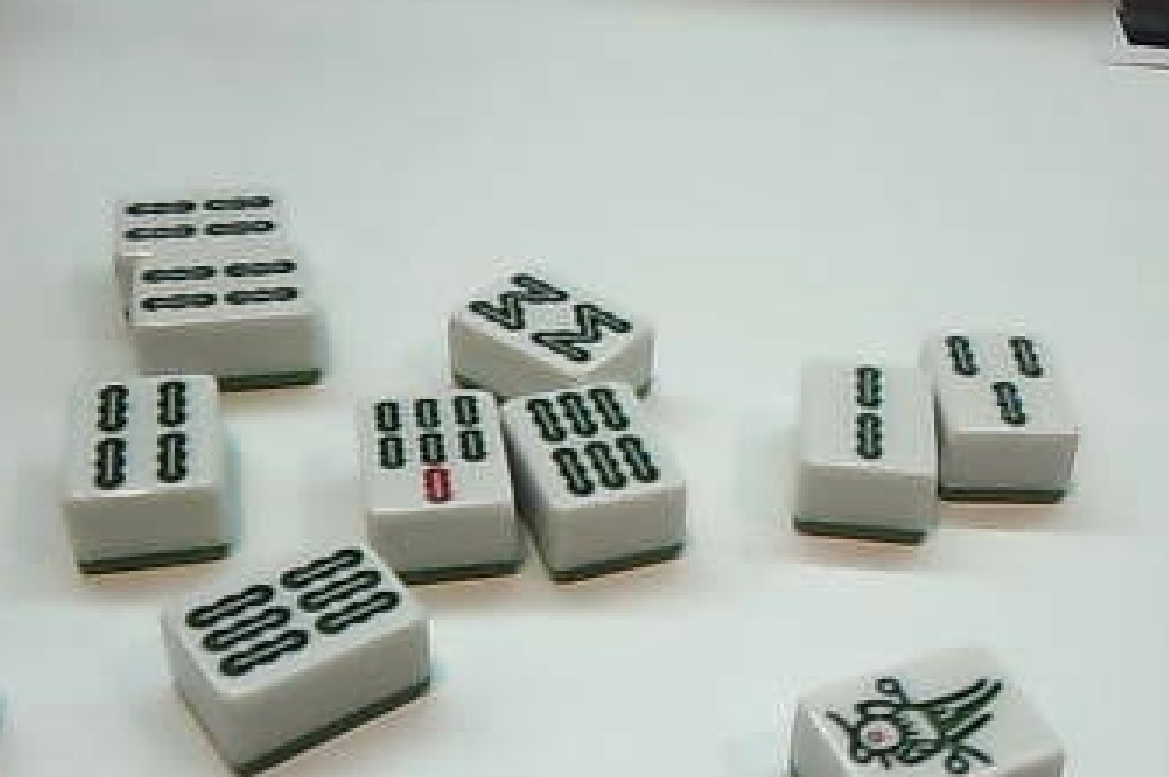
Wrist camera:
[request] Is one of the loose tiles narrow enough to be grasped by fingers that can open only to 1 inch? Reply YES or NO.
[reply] NO
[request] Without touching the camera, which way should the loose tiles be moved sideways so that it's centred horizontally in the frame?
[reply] right
